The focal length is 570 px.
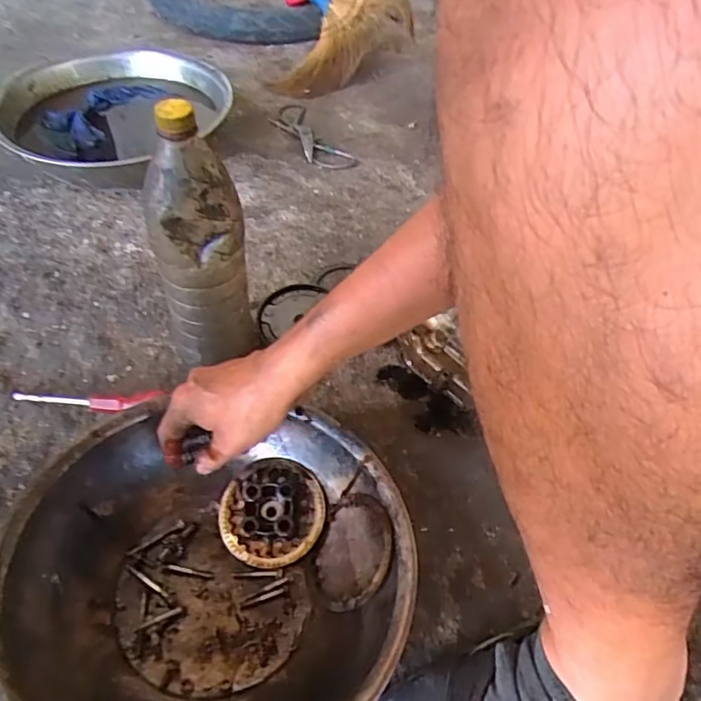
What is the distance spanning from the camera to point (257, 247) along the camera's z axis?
818 millimetres

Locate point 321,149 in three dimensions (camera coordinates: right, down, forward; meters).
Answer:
(-0.051, -0.352, 1.007)

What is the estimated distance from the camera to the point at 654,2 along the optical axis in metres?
0.105

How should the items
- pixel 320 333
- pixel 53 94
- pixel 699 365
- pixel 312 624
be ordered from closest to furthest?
pixel 699 365 → pixel 320 333 → pixel 312 624 → pixel 53 94

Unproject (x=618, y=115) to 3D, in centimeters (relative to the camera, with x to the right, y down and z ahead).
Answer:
(5.3, -4.6, 11.5)

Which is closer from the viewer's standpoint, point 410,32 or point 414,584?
point 414,584

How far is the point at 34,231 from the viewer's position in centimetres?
81.0

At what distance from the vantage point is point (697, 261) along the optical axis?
0.132m

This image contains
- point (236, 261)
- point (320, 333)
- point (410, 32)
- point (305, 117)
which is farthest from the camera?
point (410, 32)

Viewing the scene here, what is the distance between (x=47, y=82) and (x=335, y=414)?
74.1cm

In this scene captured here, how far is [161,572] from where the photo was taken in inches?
19.76

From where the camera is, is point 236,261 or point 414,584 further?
point 236,261

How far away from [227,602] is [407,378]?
319 millimetres

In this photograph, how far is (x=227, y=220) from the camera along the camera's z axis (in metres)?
0.496

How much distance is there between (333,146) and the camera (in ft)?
3.304

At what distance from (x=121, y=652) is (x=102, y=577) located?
6.5cm

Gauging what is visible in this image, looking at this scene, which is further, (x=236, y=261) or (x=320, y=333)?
(x=236, y=261)

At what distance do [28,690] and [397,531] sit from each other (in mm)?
289

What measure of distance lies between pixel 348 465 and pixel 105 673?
0.854ft

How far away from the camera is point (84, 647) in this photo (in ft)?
1.446

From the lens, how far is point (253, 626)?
1.580 ft

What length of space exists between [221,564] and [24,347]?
1.227ft

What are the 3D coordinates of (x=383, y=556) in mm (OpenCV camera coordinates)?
(27, 171, 467)
